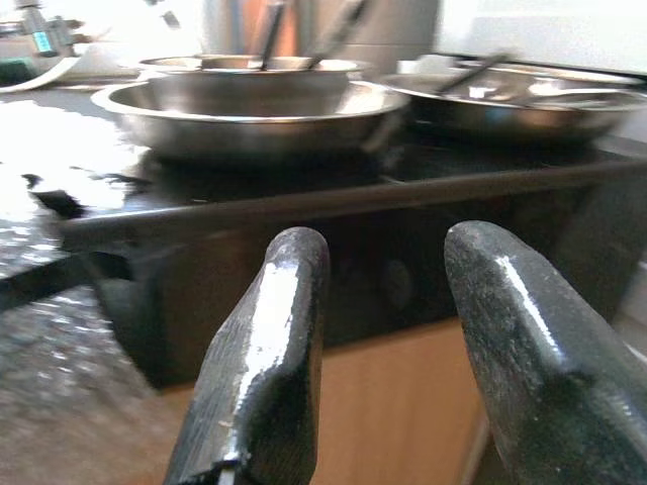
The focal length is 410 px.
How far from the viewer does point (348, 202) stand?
0.712 feet

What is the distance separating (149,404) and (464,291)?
160 millimetres

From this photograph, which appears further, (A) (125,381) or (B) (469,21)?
(B) (469,21)

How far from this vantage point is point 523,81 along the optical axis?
376 mm

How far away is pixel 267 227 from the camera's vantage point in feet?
0.664

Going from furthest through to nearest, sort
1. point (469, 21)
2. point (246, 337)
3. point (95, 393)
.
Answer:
point (469, 21) > point (95, 393) > point (246, 337)

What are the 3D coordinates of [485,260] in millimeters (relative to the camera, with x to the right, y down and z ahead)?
(31, 5, 75)

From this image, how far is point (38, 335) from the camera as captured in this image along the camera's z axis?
0.519 ft

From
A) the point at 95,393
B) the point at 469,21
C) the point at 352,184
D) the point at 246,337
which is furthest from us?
the point at 469,21

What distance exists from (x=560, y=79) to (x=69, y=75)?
605 millimetres

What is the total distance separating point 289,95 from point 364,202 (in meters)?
0.102

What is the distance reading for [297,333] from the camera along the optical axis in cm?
6.0

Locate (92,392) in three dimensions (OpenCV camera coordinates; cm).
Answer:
(-9.6, 6.7, 17.1)

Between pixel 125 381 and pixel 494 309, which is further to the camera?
pixel 125 381

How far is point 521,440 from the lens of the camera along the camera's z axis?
0.063 m

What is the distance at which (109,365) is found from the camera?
0.554 feet

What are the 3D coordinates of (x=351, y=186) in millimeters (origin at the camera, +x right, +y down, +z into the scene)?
(17, -26, 221)

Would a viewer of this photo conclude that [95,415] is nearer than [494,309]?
No

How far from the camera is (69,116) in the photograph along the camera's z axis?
1.026 feet

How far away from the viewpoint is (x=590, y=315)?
61mm

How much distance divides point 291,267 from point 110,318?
5.51 inches

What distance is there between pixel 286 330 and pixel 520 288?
38 mm
